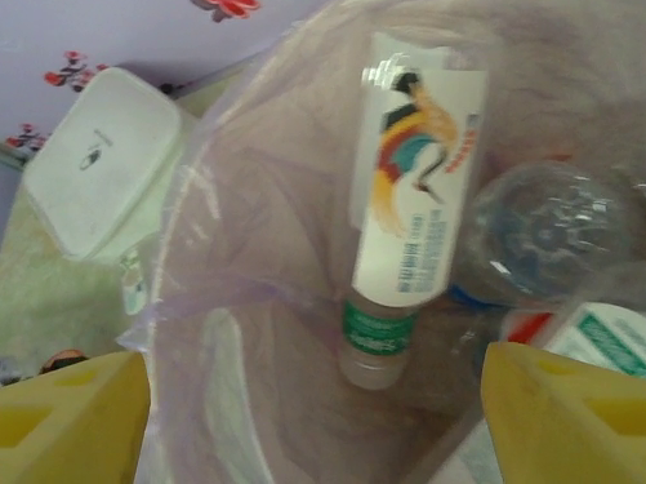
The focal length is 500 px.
With the gripper as reference, the bin at (227, 252) sits to the left.
The axial distance from the jaws to the bin at (227, 252) is 5 in.
